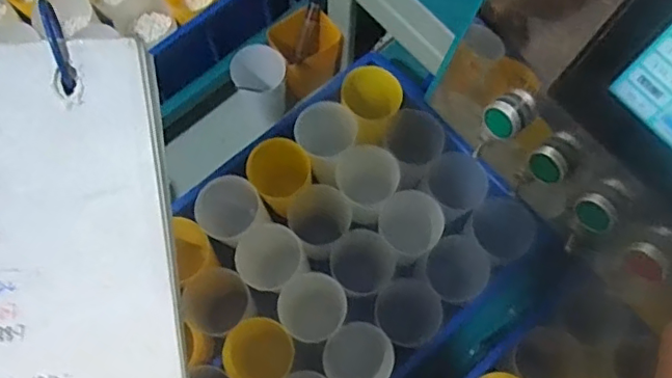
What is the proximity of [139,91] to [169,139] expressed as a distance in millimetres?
599

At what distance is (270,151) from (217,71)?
0.204 metres

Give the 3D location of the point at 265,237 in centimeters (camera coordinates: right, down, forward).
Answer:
(-7.1, 4.8, 59.5)

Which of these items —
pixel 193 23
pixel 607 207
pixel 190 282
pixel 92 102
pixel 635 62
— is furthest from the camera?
pixel 193 23

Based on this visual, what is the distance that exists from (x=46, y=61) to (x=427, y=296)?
44.3cm

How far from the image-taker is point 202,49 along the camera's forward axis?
0.687m

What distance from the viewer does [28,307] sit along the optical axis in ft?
0.608

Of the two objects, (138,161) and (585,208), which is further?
(585,208)

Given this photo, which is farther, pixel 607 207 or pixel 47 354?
pixel 607 207

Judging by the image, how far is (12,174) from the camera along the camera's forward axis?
176mm

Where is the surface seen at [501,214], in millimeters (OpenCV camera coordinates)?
(160, 25, 571)

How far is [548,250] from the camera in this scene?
22.17 inches

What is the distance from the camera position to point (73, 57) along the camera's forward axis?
0.565 ft

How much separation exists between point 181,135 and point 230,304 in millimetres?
231

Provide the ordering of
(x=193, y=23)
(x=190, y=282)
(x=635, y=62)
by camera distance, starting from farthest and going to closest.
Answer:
1. (x=193, y=23)
2. (x=190, y=282)
3. (x=635, y=62)

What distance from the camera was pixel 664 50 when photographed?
0.302 m

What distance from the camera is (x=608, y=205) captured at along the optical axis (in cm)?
39.4

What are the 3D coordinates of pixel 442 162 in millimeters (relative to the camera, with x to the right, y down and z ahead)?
(108, -27, 598)

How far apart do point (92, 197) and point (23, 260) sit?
29 mm

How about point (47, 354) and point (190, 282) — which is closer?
point (47, 354)

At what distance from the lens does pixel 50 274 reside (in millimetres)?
184

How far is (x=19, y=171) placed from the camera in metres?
0.176

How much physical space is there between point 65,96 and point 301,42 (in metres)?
0.582
